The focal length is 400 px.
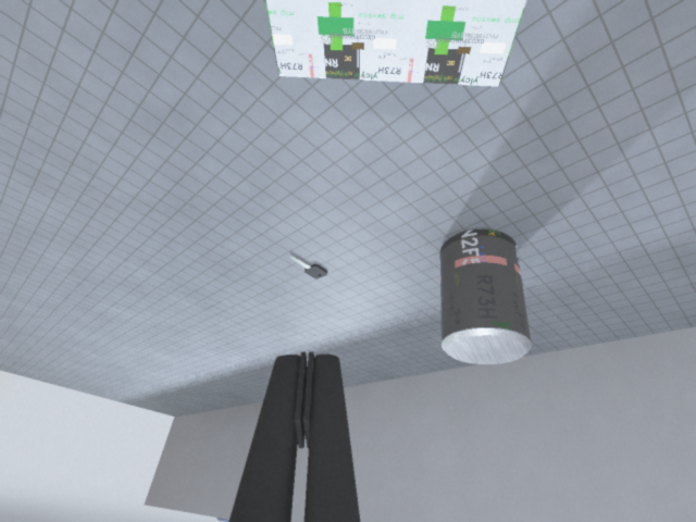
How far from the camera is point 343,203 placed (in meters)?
0.371

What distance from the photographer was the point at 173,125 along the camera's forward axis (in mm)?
317

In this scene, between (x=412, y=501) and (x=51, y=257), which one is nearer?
(x=51, y=257)

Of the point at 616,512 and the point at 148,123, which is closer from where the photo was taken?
the point at 148,123

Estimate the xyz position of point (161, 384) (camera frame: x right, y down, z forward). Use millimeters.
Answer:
(-488, 323, 1034)

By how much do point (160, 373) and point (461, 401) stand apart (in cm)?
70.2

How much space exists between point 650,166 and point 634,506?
1.270ft

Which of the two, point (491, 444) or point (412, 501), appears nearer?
point (491, 444)

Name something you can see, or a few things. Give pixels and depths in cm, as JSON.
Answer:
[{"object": "box", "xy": [395, 39], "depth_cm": 21.4}, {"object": "key", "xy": [310, 269], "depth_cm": 46.7}, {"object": "can", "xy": [483, 298], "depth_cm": 33.0}]

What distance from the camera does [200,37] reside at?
25.5cm

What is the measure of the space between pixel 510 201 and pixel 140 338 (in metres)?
0.705

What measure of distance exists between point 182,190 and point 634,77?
0.367m

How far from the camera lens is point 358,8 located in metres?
0.203

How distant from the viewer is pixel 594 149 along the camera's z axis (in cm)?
29.0

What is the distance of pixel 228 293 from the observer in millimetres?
552

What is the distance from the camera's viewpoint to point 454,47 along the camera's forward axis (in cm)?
21.4

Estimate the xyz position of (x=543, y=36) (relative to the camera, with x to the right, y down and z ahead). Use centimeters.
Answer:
(11.4, -13.1, 23.1)

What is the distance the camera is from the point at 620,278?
41.7 centimetres
